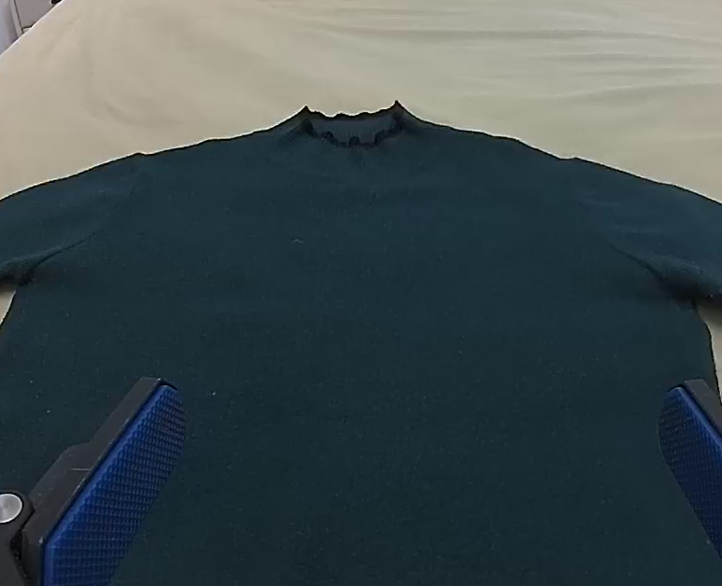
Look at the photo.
Could you estimate how far the spot at column 346, row 34 is from the camera? -> 25.6 inches
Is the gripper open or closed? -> The gripper is open.
Can you tell me which is farther away, the tan bed sheet at column 402, row 20 or the spot at column 538, row 311? -> the tan bed sheet at column 402, row 20
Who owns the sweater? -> The photo can't show who owns it.
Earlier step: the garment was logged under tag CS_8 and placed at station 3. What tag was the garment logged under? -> CS_8
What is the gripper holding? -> The gripper isn't holding anything.
the depth at the spot at column 583, row 434? -> 9.9 inches
